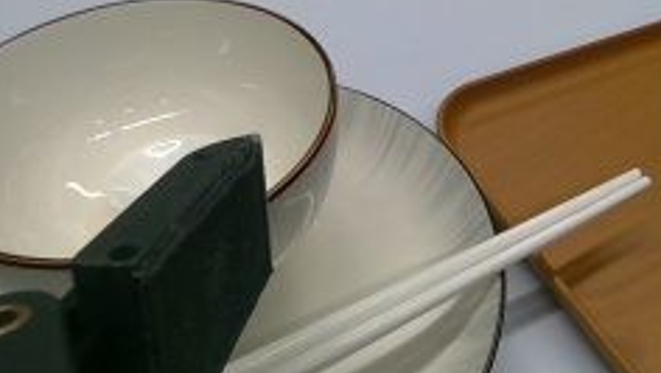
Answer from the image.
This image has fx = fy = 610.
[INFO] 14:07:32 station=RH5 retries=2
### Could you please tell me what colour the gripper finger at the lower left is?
Very dark green, almost black

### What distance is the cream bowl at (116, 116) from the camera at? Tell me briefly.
The depth is 22.4 cm.

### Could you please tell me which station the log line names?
The log line names station RH5.

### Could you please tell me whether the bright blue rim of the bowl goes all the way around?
The bowl's rim is actually brown, not bright blue.

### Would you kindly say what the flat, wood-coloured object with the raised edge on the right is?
A tray

